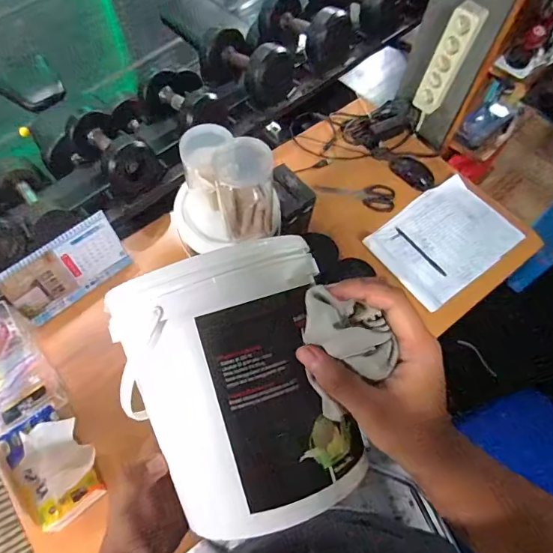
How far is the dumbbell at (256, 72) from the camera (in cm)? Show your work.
Edge pixels: (200, 57), (290, 91)
Real size ≈ 26.4 cm
Apparent size = sqrt((290 - 200)^2 + (91 - 57)^2) = 96 px
Focal length ≈ 430 px
Distance from the camera = focal length * real size / apparent size = 430 * 26.4 / 96 = 118.2 cm
